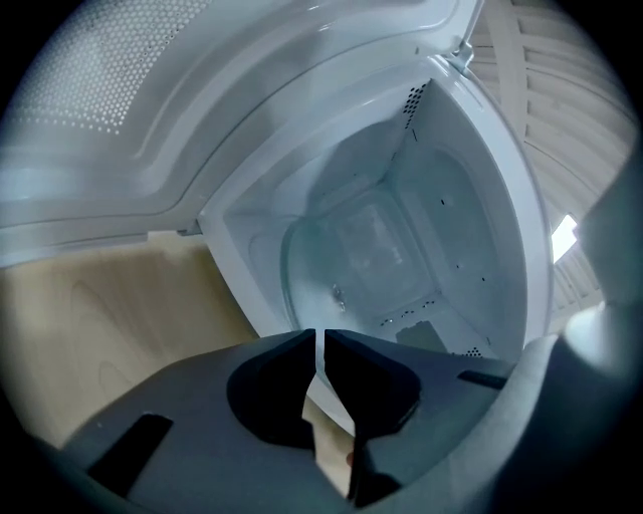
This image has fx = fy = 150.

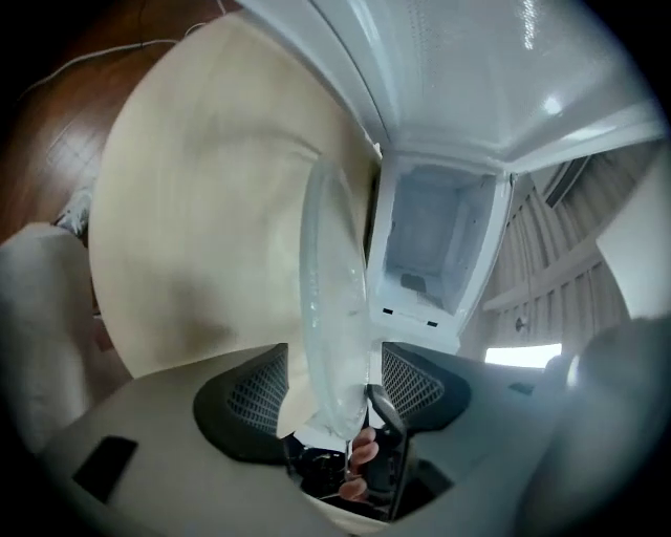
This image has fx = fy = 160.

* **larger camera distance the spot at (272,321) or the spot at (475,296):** spot at (475,296)
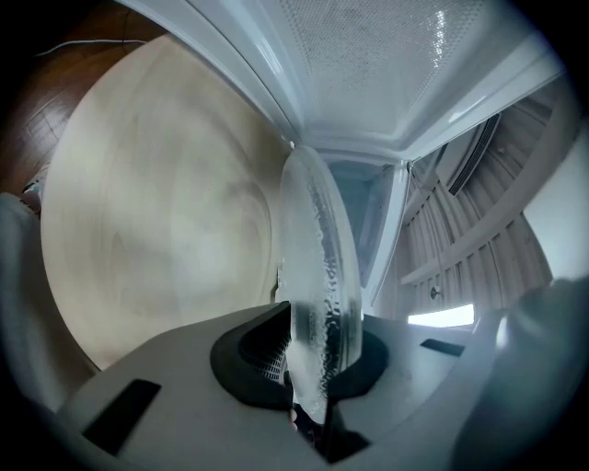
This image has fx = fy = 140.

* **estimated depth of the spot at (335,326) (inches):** 2.6
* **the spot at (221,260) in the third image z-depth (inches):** 5.9
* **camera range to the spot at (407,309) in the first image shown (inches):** 12.6
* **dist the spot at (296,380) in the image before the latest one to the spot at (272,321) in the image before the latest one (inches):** 5.2
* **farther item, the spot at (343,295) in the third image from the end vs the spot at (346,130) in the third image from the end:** spot at (343,295) in the third image from the end
